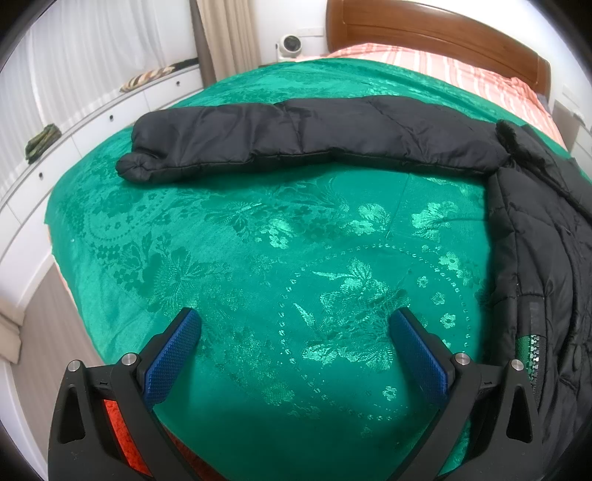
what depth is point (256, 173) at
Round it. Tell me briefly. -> It's roughly 18 centimetres from the lens.
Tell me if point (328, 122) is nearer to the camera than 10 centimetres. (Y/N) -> N
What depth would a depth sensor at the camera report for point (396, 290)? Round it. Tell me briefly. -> The camera is 11 centimetres from point (396, 290).
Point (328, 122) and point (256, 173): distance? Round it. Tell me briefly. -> I'd say 8 centimetres.
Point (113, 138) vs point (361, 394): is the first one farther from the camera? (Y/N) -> Y
